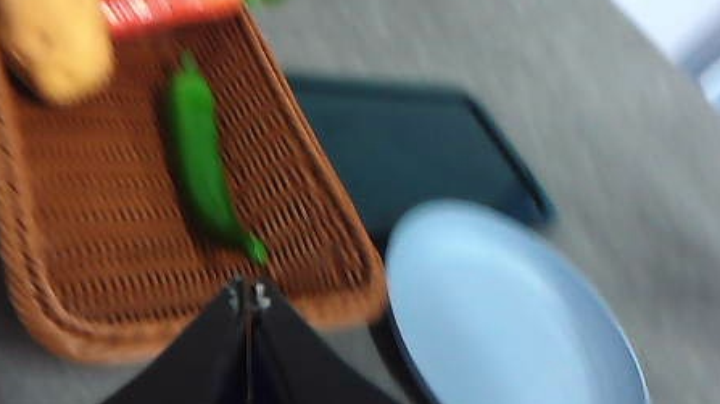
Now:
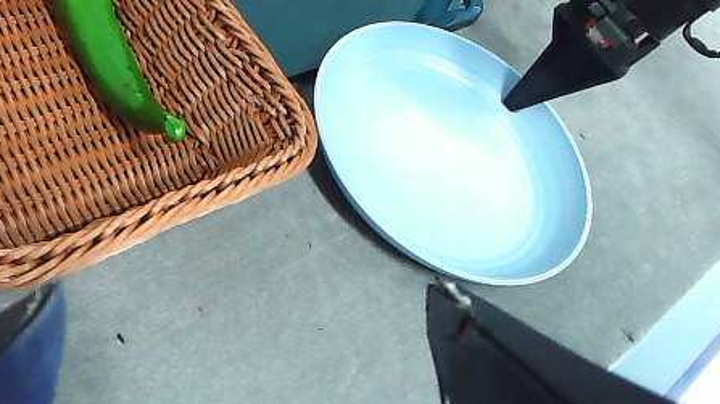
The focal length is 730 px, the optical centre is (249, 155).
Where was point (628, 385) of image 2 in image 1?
on the gripper
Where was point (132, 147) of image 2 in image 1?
[206, 264]
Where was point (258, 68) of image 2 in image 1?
[339, 214]
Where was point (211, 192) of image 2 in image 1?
hidden
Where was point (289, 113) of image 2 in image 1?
[361, 258]
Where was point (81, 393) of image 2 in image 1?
out of view
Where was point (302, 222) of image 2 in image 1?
hidden
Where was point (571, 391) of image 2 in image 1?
on the gripper
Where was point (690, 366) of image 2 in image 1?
out of view
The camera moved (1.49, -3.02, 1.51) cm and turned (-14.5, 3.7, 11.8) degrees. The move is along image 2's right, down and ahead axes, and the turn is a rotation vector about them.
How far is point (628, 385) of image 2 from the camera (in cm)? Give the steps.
Match in image 1: it moves with the camera, so can't triangulate
Depth by eye ~ 9.0 cm
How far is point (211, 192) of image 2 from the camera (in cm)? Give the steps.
Match in image 1: hidden, so can't triangulate
Depth by eye ~ 33.3 cm
